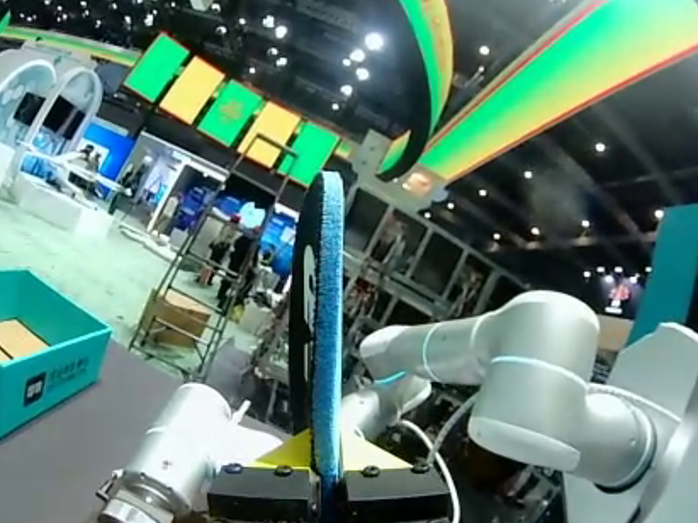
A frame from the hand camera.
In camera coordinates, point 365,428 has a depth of 55.5 centimetres.
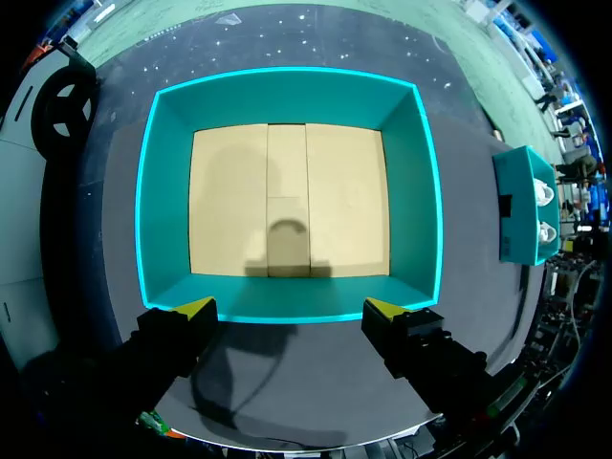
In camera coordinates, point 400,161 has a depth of 27.8 centimetres.
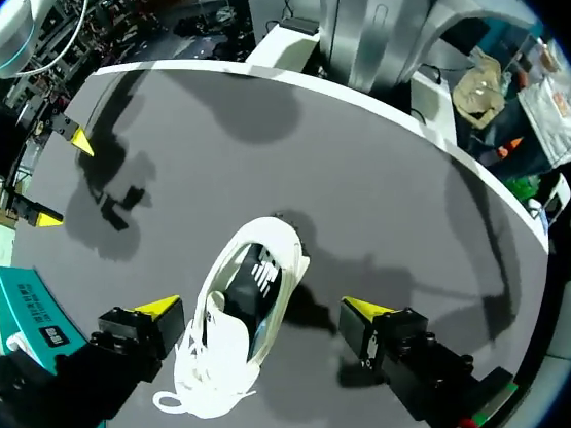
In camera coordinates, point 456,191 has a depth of 30.6 centimetres.
